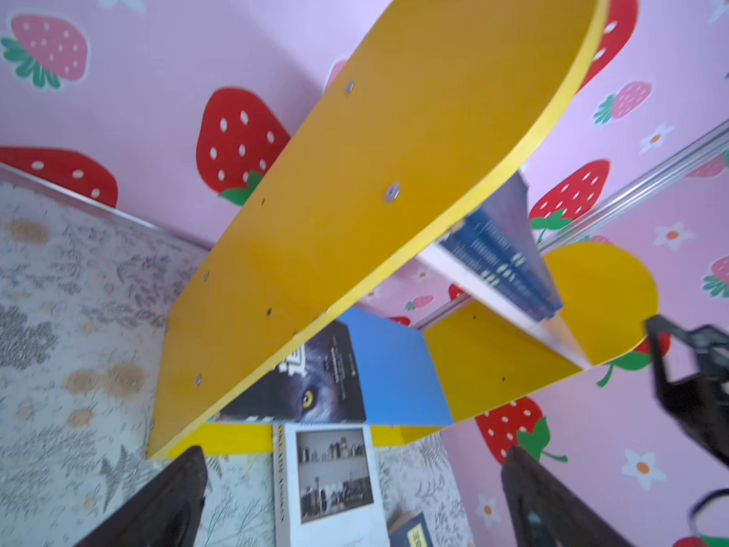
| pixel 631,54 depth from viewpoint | 20.5 inches |
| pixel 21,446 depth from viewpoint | 11.1 inches |
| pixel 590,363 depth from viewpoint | 19.0 inches |
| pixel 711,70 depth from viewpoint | 22.4 inches |
